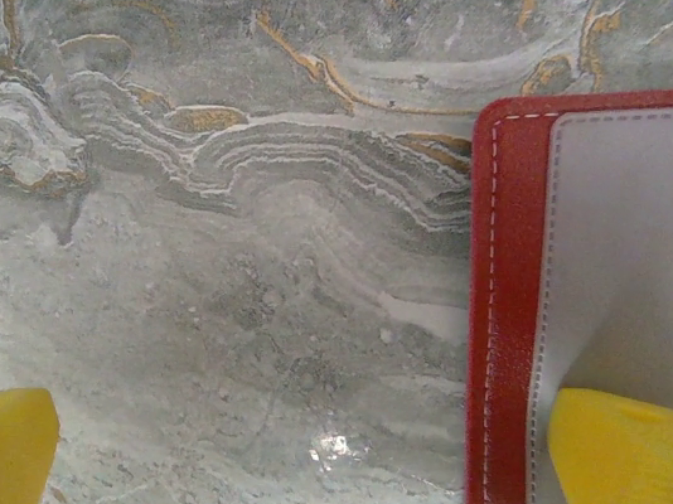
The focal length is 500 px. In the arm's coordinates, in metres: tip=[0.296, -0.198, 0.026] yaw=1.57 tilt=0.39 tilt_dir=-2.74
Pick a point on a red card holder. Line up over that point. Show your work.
Red card holder: at (580, 183)
Where the gripper would land: (309, 392)
Offset right in the picture ≈ 0.048 m
Offset up in the picture ≈ 0.044 m
Picture right, in the arm's axes = (cos(yaw), sin(yaw)) = (cos(1.57), sin(1.57)) = (0.001, 1.000)
Picture up, in the arm's axes = (-sin(yaw), cos(yaw)) = (-1.000, 0.001)
Move = offset right · picture right + offset up · picture up = 0.048 · (0.001, 1.000) + 0.044 · (-1.000, 0.001) = (-0.044, 0.048) m
New position = tip + move = (0.296, -0.198) + (-0.044, 0.048) = (0.252, -0.150) m
Length of the move = √((-0.044)² + 0.048²) = 0.065 m
Lined up already (within 0.02 m)? 0.065 ≥ 0.02, so no
